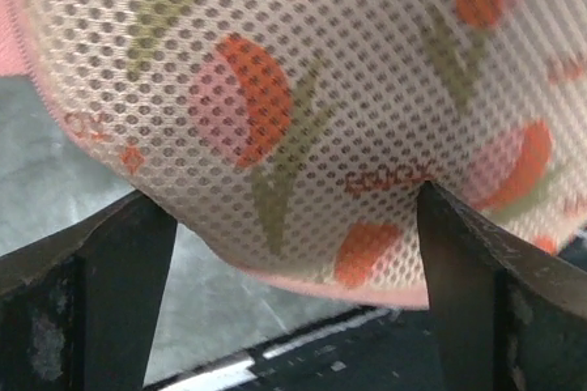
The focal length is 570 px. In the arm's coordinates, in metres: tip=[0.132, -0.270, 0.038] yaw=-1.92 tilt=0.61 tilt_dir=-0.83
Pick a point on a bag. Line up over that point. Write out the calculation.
Bag: pixel (341, 3)
Going straight down, the gripper lands at: (295, 190)
Error right in the image ≈ 0.005 m
Error up in the image ≈ 0.052 m
Image right, in the arm's axes = (cos(yaw), sin(yaw)) = (cos(-1.92), sin(-1.92)) = (-0.342, -0.940)
Image up, in the arm's axes = (-sin(yaw), cos(yaw)) = (0.940, -0.342)
Move = error right × image right + error up × image up = 0.005 × (-0.342, -0.940) + 0.052 × (0.940, -0.342) = (0.047, -0.022) m
Goal = tip + move = (0.132, -0.270) + (0.047, -0.022) = (0.179, -0.292) m
Length of the move = √(0.047² + (-0.022)²) = 0.052 m
Lined up before moving (within 0.02 m)? 0.052 ≥ 0.02, so no
